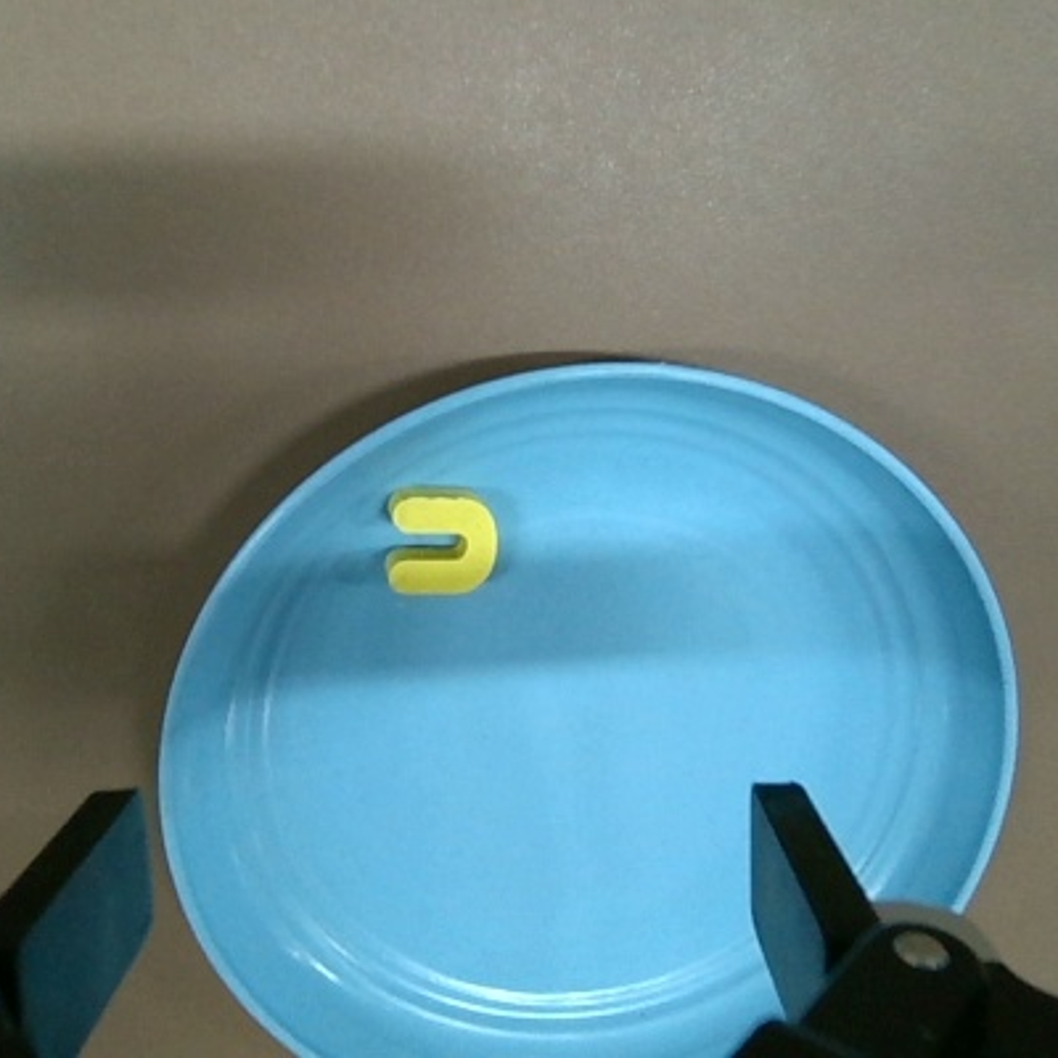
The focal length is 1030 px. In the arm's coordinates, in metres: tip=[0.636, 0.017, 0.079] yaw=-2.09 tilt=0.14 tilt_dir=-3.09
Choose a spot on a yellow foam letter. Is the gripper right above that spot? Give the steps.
Yellow foam letter: at (480, 543)
Where the gripper would land: (442, 607)
Error right in the picture ≈ 0.008 m
Error up in the picture ≈ 0.017 m
Picture right, in the arm's axes = (cos(yaw), sin(yaw)) = (cos(-2.09), sin(-2.09)) = (-0.496, -0.868)
Picture up, in the arm's axes = (-sin(yaw), cos(yaw)) = (0.868, -0.496)
Move = error right × picture right + error up × picture up = 0.008 × (-0.496, -0.868) + 0.017 × (0.868, -0.496) = (0.011, -0.015) m
New position = tip + move = (0.636, 0.017) + (0.011, -0.015) = (0.647, 0.002) m
Distance to move = √(0.011² + (-0.015)²) = 0.019 m
Lined up (within 0.02 m)? 0.019 < 0.02, so yes
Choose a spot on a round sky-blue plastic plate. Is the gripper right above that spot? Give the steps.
Round sky-blue plastic plate: at (726, 689)
Where the gripper would land: (442, 607)
Error right in the picture ≈ 0.069 m
Error up in the picture ≈ -0.025 m
Picture right, in the arm's axes = (cos(yaw), sin(yaw)) = (cos(-2.09), sin(-2.09)) = (-0.496, -0.868)
Picture up, in the arm's axes = (-sin(yaw), cos(yaw)) = (0.868, -0.496)
Move = error right × picture right + error up × picture up = 0.069 × (-0.496, -0.868) + (-0.025) × (0.868, -0.496) = (-0.056, -0.047) m
New position = tip + move = (0.636, 0.017) + (-0.056, -0.047) = (0.580, -0.030) m
Distance to move = √((-0.056)² + (-0.047)²) = 0.073 m
Lined up (within 0.02 m)? 0.073 ≥ 0.02, so no
